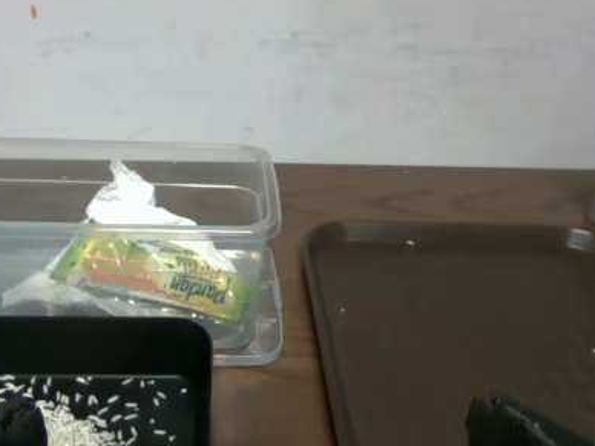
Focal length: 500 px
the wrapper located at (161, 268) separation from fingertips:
280 millimetres
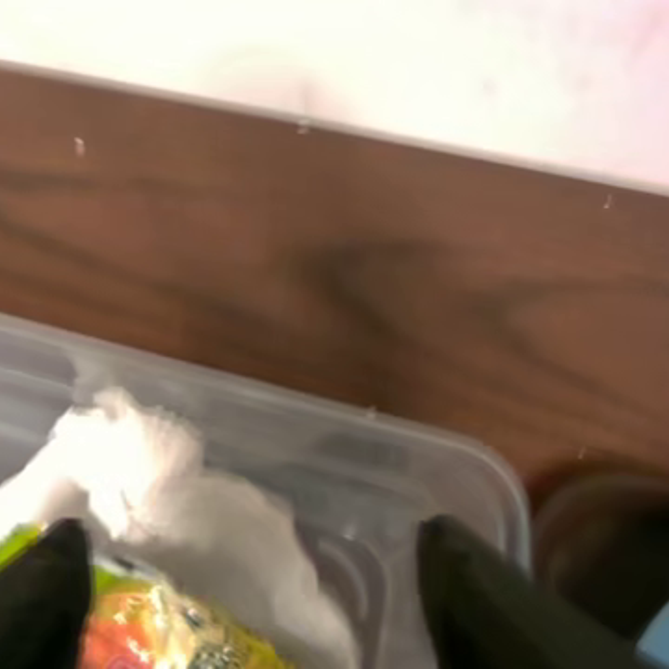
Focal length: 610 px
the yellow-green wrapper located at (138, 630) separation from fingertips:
118 millimetres
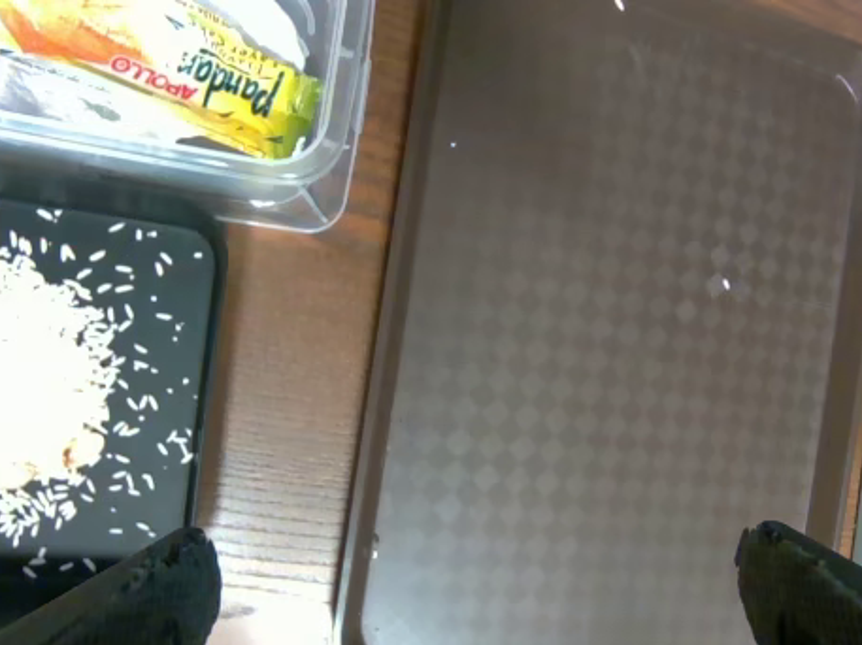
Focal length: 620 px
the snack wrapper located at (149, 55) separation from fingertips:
259 millimetres
